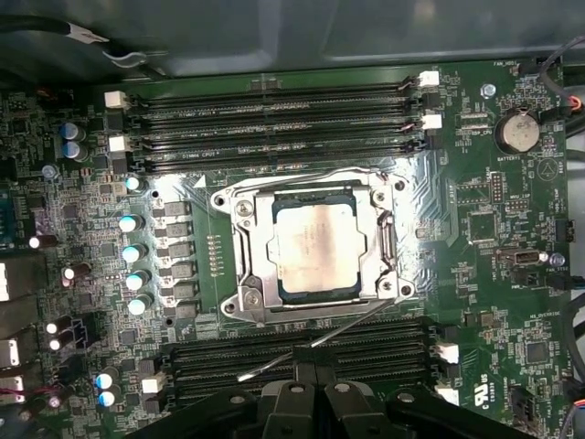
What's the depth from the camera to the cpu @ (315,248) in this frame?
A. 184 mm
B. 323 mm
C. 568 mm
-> A
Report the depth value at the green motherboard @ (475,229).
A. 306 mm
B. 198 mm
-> B
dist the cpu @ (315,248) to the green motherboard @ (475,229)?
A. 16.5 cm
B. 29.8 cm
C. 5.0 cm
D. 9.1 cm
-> D
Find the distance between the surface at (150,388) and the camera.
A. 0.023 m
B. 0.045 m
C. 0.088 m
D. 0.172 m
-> D
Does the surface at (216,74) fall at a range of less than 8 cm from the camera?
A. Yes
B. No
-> B
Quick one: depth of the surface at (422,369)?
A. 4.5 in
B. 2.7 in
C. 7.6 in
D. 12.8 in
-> C
